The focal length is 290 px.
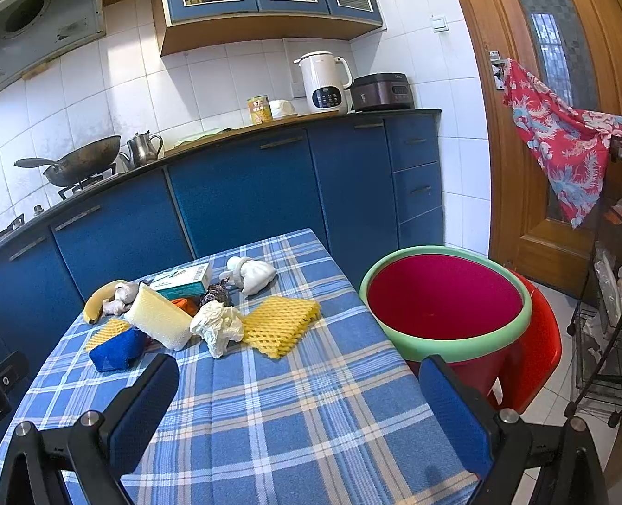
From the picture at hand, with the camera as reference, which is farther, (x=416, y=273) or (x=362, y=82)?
(x=362, y=82)

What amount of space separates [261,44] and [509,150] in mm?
1277

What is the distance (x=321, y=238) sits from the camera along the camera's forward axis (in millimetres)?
1037

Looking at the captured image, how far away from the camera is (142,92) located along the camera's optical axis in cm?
95.7

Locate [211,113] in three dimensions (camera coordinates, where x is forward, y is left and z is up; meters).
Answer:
(1.162, 0.456, 0.656)

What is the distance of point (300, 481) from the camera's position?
0.494 ft

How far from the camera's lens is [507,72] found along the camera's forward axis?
0.76 meters

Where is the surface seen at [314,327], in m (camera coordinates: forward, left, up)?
(0.313, -0.004, -0.084)

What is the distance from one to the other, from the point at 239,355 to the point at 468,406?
10.41 inches

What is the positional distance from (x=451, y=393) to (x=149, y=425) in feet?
0.34

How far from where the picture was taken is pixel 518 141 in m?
0.90

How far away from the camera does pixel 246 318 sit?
328mm

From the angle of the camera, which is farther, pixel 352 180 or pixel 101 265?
pixel 352 180

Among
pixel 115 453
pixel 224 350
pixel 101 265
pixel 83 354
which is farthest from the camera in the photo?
pixel 101 265

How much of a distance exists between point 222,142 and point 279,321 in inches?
25.22

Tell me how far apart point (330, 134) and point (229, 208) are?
440 mm

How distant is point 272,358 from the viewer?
27.6 centimetres

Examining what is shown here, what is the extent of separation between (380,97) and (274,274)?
120.0 centimetres

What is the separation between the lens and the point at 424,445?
0.516 ft

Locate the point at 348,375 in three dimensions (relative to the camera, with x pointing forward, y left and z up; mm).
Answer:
(238, -34, -110)

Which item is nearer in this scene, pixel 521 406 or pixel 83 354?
pixel 521 406

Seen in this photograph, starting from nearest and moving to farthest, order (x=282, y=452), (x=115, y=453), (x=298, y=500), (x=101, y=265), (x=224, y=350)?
1. (x=115, y=453)
2. (x=298, y=500)
3. (x=282, y=452)
4. (x=224, y=350)
5. (x=101, y=265)

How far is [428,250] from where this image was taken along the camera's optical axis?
0.46 meters
